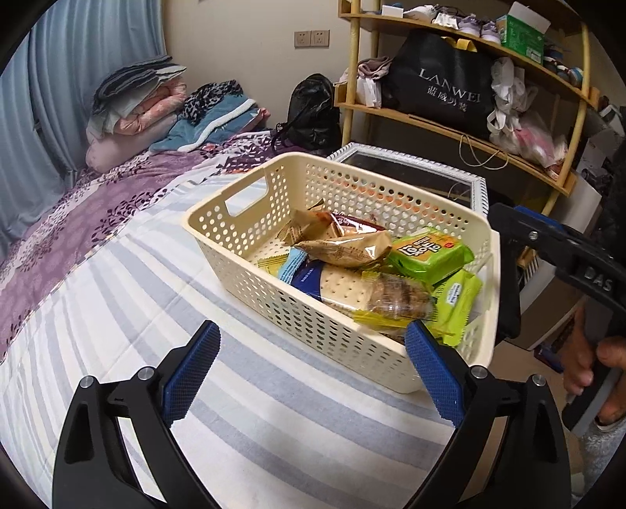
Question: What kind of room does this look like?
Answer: A bedroom

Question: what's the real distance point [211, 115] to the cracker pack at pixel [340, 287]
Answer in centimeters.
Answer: 119.1

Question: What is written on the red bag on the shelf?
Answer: The large bag on the shelf is black, not red, and it says LANWER.

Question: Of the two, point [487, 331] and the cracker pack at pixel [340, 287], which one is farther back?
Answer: cracker pack at pixel [340, 287]

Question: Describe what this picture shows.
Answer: A gripper with blue-padded fingers is in front of a cream plastic basket of packaged snacks in a bedroom, with folded clothes and a cluttered shelf behind it and another hand-held gripper at the right.

